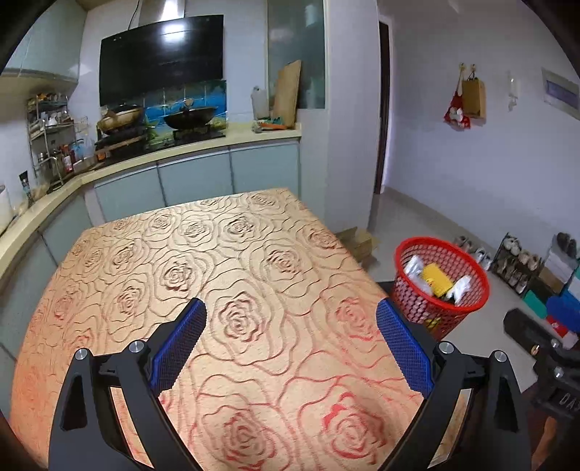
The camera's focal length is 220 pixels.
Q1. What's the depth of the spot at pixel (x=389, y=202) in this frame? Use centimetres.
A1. 217.7 cm, roughly.

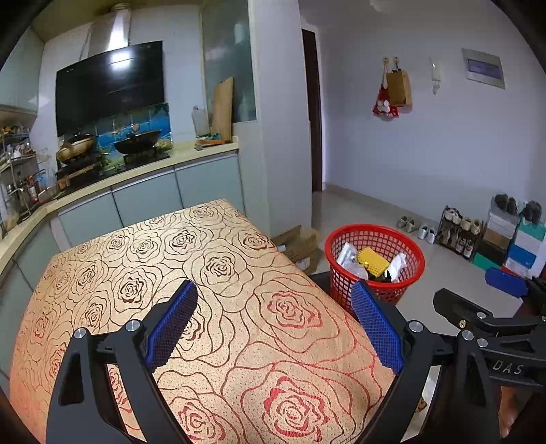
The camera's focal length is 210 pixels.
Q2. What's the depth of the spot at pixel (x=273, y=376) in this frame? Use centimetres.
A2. 18.1 cm, roughly.

